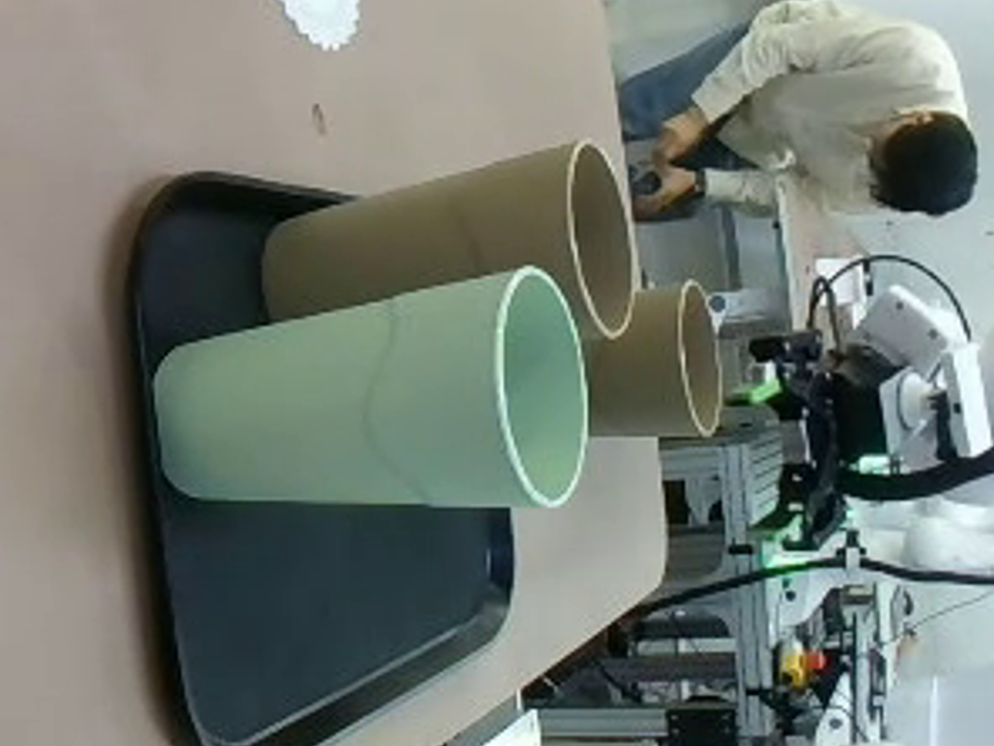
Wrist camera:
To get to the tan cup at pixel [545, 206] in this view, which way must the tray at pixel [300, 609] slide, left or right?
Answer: right
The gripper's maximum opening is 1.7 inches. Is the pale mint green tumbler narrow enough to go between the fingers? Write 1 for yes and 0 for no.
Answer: 0
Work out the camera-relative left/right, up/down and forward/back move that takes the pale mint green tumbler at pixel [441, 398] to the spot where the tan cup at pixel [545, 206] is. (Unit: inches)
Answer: 1.7 inches right; 3.0 inches up; 3.1 inches forward
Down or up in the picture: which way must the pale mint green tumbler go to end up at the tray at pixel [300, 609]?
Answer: down
